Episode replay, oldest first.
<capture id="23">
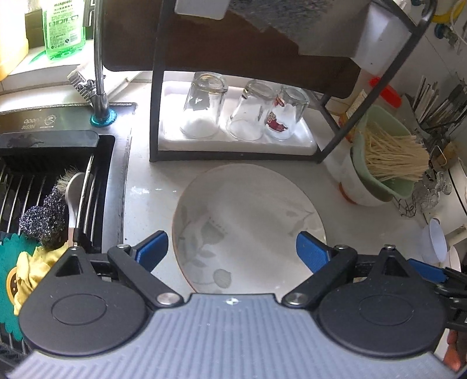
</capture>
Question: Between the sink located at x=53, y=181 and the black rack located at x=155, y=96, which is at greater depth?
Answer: sink

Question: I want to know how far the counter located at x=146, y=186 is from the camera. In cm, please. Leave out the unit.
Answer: 25.6

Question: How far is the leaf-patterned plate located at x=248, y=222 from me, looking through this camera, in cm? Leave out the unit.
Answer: 27.2

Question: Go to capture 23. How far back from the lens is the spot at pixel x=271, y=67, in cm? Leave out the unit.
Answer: 26.6

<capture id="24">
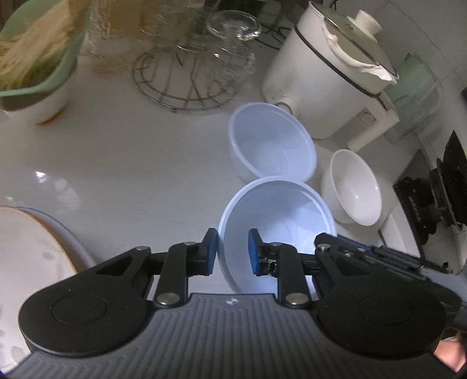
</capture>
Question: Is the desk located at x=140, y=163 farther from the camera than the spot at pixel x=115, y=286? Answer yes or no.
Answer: yes

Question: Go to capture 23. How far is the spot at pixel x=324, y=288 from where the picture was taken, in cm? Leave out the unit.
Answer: 6.5

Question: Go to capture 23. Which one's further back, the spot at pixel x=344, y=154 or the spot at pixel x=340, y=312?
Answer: spot at pixel x=344, y=154

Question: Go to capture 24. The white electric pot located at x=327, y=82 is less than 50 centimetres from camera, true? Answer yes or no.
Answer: yes

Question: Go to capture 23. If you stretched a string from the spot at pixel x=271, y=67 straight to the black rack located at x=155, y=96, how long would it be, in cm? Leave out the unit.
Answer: 16.5

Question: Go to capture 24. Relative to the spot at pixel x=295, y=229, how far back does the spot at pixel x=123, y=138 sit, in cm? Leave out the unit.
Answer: 3.3

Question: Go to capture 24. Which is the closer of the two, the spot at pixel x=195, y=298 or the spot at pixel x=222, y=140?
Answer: spot at pixel x=195, y=298

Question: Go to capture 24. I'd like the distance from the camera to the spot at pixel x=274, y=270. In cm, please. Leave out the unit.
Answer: 10.5

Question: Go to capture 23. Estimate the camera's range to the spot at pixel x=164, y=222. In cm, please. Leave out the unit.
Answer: 24.0

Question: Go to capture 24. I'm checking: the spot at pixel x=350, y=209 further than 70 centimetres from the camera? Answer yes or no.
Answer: no

